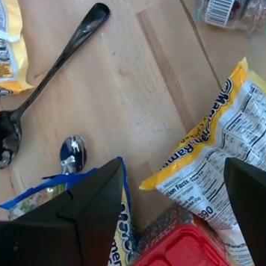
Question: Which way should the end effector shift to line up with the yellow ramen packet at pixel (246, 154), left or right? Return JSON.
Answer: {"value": "right"}

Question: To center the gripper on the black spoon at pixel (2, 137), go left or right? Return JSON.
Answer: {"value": "left"}

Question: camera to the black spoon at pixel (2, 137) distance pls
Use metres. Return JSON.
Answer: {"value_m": 0.239}

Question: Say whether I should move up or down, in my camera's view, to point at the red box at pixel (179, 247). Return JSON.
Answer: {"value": "down"}

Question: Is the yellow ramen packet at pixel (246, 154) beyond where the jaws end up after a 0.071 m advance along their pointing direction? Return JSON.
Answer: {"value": false}

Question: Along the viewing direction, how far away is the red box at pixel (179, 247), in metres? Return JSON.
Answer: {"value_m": 0.145}

